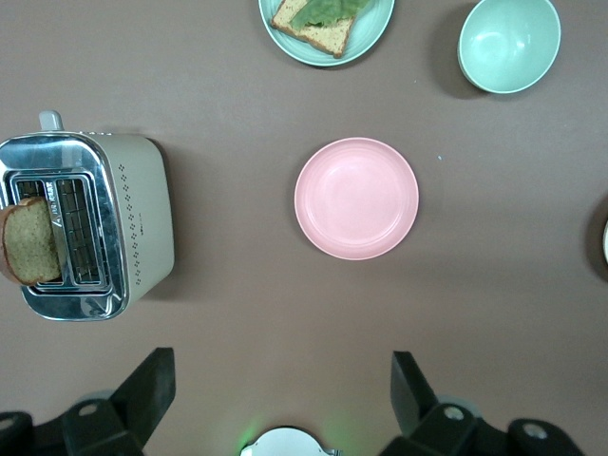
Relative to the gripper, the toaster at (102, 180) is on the left.
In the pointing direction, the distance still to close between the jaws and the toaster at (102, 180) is 0.30m.
